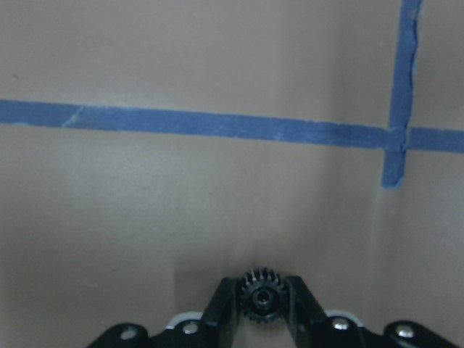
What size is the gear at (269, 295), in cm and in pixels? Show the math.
Real size: about 1.9 cm
Edges: (241, 295), (287, 295)
Apparent size = 287 - 241 = 46 px
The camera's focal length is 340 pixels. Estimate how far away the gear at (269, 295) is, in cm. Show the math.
Distance from the camera = focal length * real size / apparent size = 340 * 1.9 / 46 = 14.0 cm
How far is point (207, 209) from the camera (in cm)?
14.8
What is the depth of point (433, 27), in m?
0.143
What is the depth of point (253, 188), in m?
0.148
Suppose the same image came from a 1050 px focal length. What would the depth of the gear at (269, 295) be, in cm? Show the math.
Distance from the camera = focal length * real size / apparent size = 1050 * 1.9 / 46 = 43.4 cm
